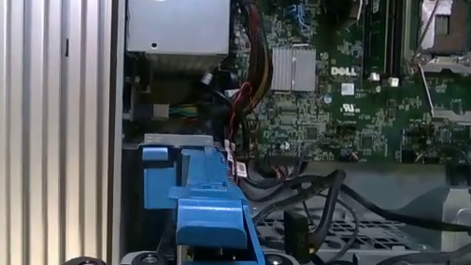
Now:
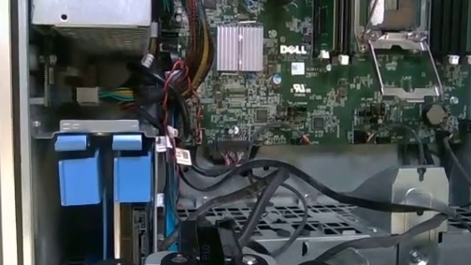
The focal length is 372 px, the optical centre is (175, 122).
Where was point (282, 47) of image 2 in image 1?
[333, 68]
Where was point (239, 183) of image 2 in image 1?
[288, 196]
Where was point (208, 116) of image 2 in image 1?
[261, 132]
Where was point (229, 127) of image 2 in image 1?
[280, 143]
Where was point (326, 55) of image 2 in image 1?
[376, 77]
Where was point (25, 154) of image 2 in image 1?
[117, 163]
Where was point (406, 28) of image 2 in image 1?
[457, 52]
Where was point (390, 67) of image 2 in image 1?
[439, 90]
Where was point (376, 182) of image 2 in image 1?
[424, 201]
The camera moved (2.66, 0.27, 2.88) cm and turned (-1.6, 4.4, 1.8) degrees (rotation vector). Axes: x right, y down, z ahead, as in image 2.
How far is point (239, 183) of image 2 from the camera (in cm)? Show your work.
In image 1: (288, 196)
Lens distortion: small
With the camera's turn undone = (288, 196) rotated by (1.6, -4.4, -1.8) degrees = (259, 181)
Shift in x = 259 − 239 = 20 px
Pixels from centre = 259 − 175 = 84 px
Depth = (focal length × move right − pixels from centre × move ahead) ÷ shift = (372 × 2.66 − 84 × 2.88) ÷ 20 = (989.52 − 241.92) ÷ 20 = 747.6 ÷ 20 = 37.4 cm
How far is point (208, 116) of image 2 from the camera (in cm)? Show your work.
In image 1: (261, 132)
Lens distortion: small
With the camera's turn undone = (261, 132) rotated by (1.6, -4.4, -1.8) degrees = (231, 119)
Shift in x = 231 − 208 = 23 px
Pixels from centre = 231 − 175 = 56 px
Depth = (focal length × move right − pixels from centre × move ahead) ÷ shift = (372 × 2.66 − 56 × 2.88) ÷ 23 = (989.52 − 161.28) ÷ 23 = 828.24 ÷ 23 = 36.0 cm
